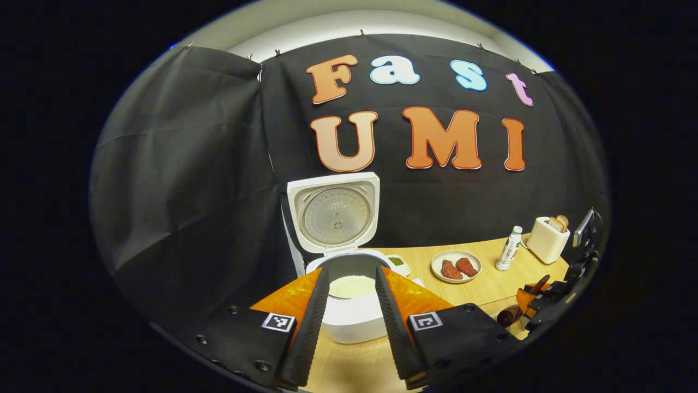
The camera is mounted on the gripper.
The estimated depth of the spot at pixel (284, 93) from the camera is 30.8 in.
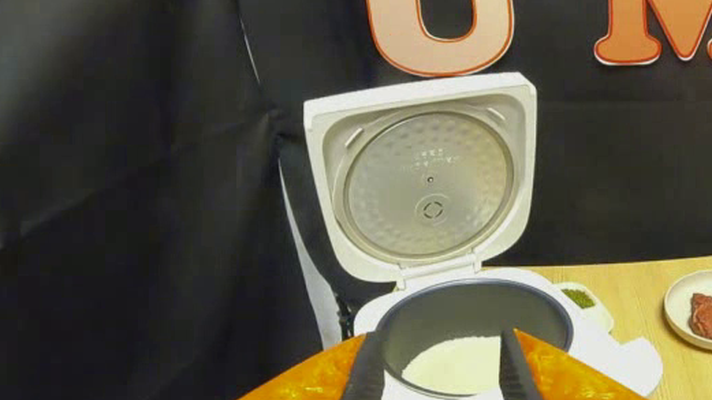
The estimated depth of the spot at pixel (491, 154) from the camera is 17.4 in.
